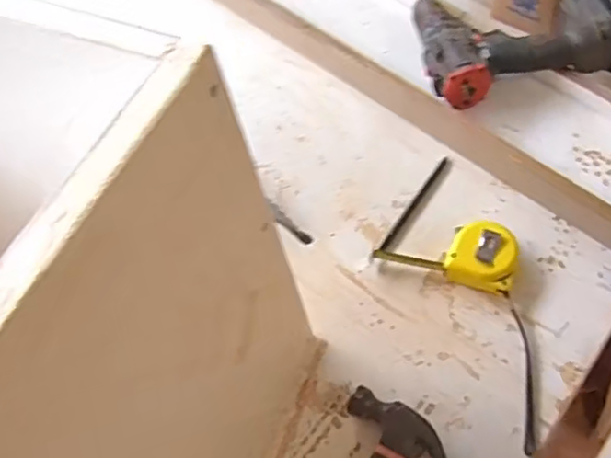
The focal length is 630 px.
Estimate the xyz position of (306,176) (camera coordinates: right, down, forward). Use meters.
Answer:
(0.005, -0.057, 0.689)

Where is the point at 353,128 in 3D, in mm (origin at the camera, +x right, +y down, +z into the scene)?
(57, -115, 716)

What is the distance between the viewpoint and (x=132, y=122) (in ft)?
0.915

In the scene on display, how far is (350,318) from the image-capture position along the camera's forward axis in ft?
1.959

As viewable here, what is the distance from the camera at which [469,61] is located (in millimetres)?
646

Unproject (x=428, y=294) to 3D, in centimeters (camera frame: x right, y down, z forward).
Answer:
(12.0, 6.4, 60.0)

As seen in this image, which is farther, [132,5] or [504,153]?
[132,5]

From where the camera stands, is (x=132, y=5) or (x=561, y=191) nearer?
(x=561, y=191)

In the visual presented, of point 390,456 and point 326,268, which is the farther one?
point 326,268

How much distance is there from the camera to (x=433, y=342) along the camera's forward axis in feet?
1.885

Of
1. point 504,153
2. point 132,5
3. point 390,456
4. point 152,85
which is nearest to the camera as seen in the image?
point 152,85

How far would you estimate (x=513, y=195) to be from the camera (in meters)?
0.641

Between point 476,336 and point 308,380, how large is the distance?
0.157m

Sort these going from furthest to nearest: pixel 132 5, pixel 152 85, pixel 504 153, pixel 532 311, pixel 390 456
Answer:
pixel 132 5, pixel 504 153, pixel 532 311, pixel 390 456, pixel 152 85

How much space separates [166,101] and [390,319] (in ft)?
1.206

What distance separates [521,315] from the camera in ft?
1.879

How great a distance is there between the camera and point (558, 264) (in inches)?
23.42

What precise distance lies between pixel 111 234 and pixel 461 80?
462mm

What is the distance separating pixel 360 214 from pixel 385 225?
2.9 cm

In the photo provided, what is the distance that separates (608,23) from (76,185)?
1.890 feet

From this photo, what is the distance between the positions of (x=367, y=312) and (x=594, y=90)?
14.20 inches

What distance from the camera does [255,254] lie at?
0.416 m

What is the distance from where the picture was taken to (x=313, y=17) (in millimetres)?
795
